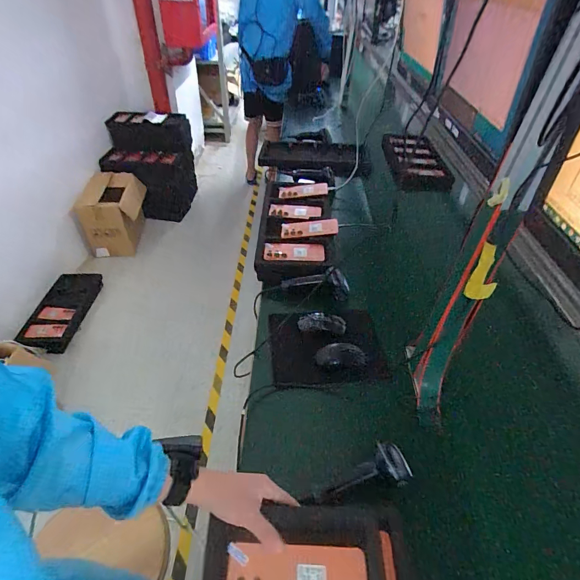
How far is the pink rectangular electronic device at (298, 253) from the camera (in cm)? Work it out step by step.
Edges: (263, 252), (325, 253)
Physical size ≈ 17.0 cm
Size in pixels = √((325 - 263)² + (253 - 252)²) = 62 px
Focal length ≈ 350 px
Distance from the camera = focal length × physical size / size in pixels = 350 × 17.0 / 62 = 96.0 cm
